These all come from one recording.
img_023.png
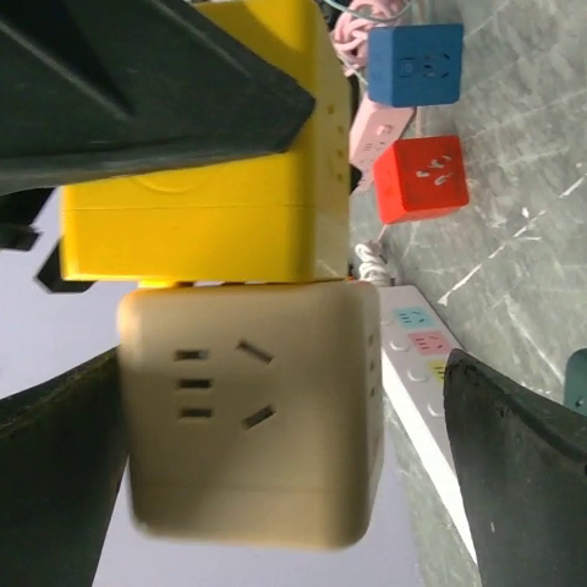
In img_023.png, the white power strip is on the right.
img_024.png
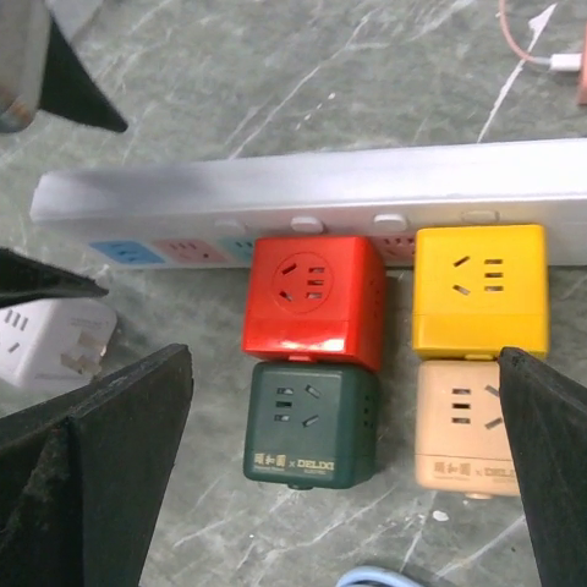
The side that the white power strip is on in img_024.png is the left.
